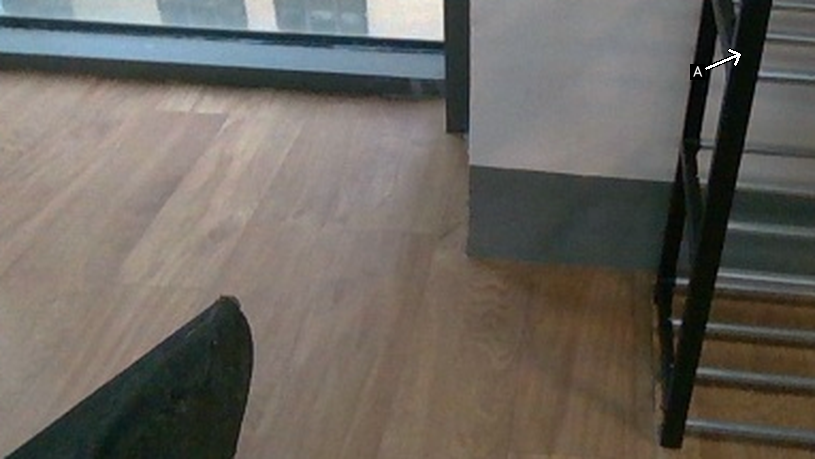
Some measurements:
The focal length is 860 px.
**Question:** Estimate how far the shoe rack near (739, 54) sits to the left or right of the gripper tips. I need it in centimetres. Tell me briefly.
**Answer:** 11.9 cm right, more or less.

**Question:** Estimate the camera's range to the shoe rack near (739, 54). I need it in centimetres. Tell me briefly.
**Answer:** Somewhere near 48.0 cm.

